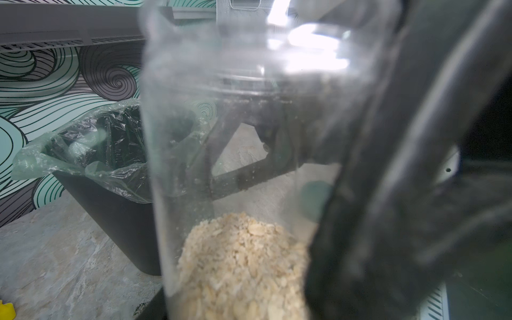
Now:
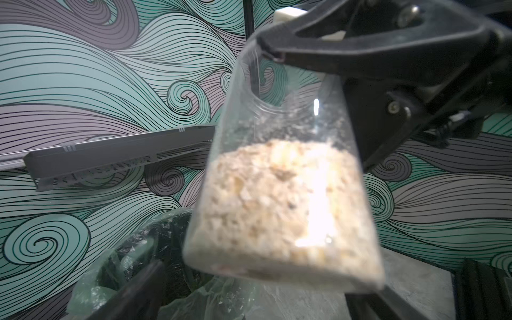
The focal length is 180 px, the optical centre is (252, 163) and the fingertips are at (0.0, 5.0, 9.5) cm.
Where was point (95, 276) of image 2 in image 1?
[37, 151]
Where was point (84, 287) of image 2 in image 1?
[26, 156]
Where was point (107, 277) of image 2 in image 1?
[55, 155]
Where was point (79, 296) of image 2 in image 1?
[22, 162]
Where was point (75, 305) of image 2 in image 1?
[19, 170]
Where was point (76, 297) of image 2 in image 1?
[18, 164]
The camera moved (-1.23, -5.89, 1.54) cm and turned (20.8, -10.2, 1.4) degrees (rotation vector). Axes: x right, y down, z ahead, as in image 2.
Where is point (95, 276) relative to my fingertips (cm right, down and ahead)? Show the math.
Same point in image 1: (37, 151)
Lens distortion: small, but non-square pixels can throw off triangulation
Estimated depth: about 22.6 cm
Right of the camera: about -19.9 cm
Down from the camera: about 13.4 cm
From the fingertips = (right, down, depth) - fingertips = (-19.9, 13.4, 22.6) - (0.0, 5.0, 9.5) = (-19.9, 8.4, 13.1) cm
Is that point where the fingertips would close? no
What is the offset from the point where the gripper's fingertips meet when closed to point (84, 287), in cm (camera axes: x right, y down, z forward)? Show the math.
Same point in image 1: (26, 156)
Lens distortion: small, but non-square pixels can throw off triangulation
Estimated depth: about 20.9 cm
Right of the camera: about -19.6 cm
Down from the camera: about 13.6 cm
From the fingertips = (right, down, depth) - fingertips = (-19.6, 13.6, 20.9) - (0.0, 5.0, 9.5) = (-19.6, 8.6, 11.4) cm
Is that point where the fingertips would close? no
